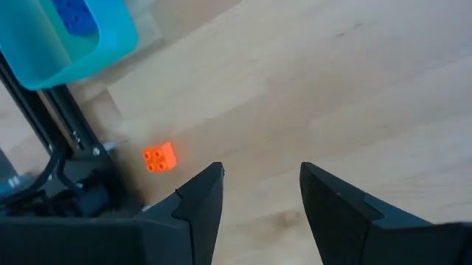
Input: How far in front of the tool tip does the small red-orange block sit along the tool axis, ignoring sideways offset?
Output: 18.1 centimeters ahead.
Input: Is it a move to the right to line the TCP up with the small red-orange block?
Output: No.
